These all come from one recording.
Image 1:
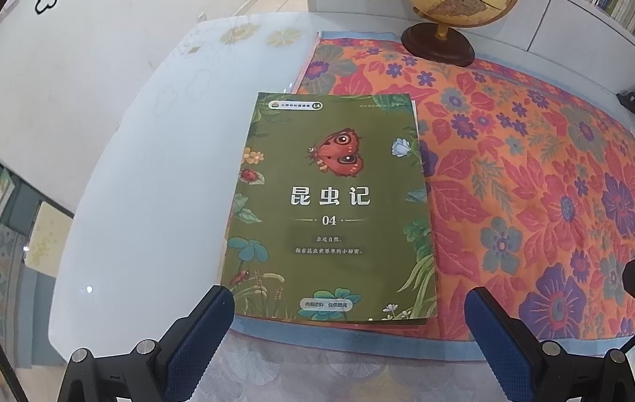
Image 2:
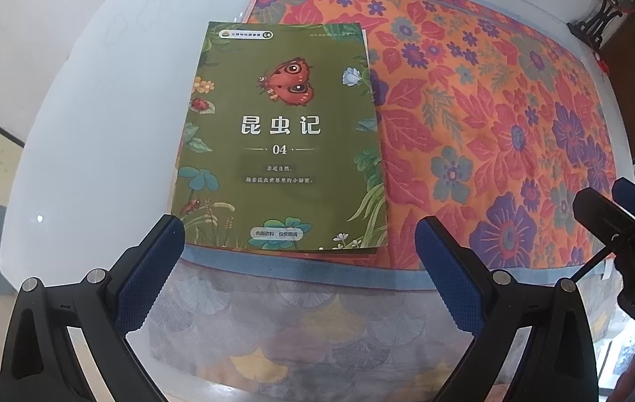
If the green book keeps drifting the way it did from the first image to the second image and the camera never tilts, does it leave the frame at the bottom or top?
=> top
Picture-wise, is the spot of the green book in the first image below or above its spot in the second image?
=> below
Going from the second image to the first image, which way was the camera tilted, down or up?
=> up
